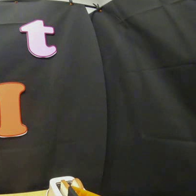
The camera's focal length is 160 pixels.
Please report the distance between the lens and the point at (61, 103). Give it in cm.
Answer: 80.3 cm.
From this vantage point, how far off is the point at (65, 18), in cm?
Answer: 86.8 cm.
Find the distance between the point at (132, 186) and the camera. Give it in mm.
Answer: 730 mm.
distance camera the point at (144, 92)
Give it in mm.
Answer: 773 mm.
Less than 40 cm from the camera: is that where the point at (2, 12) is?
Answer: No.
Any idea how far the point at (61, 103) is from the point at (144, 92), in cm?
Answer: 44.5 cm.
